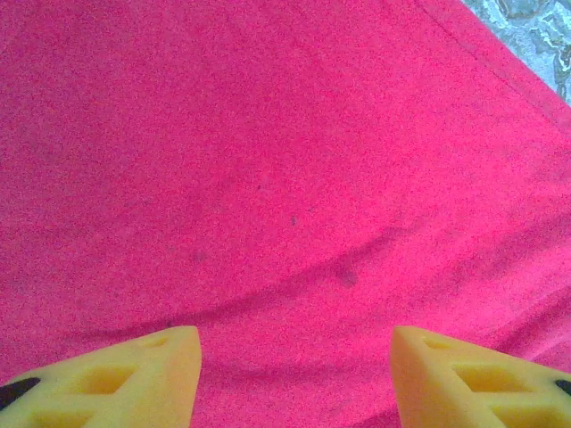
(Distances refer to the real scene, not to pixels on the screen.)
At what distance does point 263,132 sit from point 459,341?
12.6 cm

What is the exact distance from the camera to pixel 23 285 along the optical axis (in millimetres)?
139

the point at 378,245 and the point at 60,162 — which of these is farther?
the point at 378,245

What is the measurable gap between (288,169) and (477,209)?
0.134 meters

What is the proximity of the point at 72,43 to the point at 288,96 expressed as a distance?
9.5 centimetres

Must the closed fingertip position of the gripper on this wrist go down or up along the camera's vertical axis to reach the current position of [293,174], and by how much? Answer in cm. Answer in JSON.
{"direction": "up", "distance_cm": 5.5}

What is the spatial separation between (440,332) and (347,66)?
170 millimetres

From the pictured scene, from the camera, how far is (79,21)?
0.462 ft

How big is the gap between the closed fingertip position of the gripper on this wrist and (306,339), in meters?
0.099

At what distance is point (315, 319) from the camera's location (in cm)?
18.8

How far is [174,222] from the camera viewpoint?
159 millimetres

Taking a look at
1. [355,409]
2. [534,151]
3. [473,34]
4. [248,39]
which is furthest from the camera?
[534,151]

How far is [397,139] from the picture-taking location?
0.200 m

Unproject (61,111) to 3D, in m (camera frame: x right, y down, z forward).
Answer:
(-0.093, -0.042, 0.140)

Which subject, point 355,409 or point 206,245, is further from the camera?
point 355,409

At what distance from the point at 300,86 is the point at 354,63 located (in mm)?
35

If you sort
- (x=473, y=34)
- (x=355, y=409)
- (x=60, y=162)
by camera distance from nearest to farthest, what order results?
(x=60, y=162) < (x=355, y=409) < (x=473, y=34)

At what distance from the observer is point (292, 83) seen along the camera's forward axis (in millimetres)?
176

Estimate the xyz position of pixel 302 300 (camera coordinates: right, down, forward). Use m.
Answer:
(0.006, 0.045, 0.184)

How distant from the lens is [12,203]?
0.447ft

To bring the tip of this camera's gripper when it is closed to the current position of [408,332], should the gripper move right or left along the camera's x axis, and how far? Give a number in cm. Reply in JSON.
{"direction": "right", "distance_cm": 2.7}

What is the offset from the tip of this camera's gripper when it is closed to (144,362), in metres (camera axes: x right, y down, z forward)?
(-0.031, -0.005, -0.023)

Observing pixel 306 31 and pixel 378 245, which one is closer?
pixel 306 31

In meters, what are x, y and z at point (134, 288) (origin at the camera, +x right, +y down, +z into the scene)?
(-0.069, 0.033, 0.154)

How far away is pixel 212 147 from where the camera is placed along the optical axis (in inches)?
6.43

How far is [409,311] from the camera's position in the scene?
210mm

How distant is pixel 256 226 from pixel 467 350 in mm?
115
